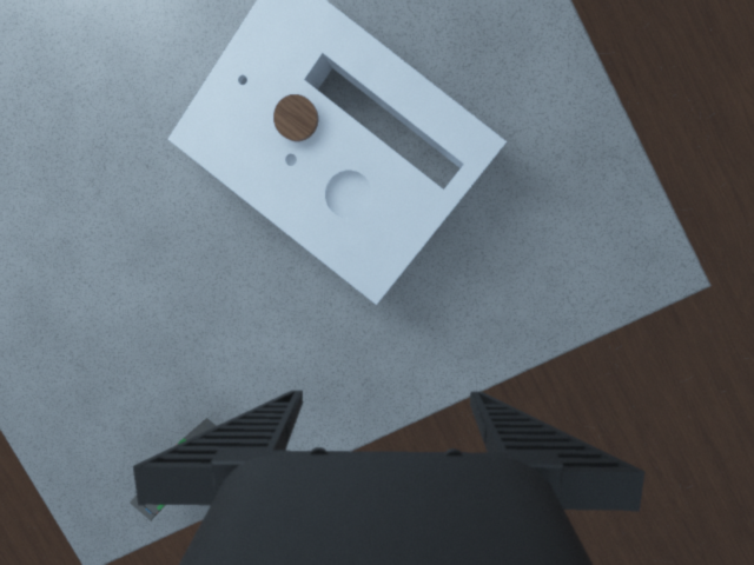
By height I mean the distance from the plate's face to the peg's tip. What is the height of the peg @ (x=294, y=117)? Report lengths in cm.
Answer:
0.6
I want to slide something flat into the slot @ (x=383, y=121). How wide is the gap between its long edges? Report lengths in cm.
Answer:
2.3
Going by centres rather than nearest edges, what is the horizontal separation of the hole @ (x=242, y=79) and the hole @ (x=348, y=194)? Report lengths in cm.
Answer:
11.5
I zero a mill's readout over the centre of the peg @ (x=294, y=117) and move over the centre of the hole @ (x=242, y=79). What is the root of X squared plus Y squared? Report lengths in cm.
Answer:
5.0
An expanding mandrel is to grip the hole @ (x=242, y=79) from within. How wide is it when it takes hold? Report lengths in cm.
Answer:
0.7
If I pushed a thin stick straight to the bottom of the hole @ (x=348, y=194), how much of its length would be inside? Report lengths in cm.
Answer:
0.5
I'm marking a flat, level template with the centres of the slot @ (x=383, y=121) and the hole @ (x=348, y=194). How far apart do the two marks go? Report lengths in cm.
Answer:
5.8
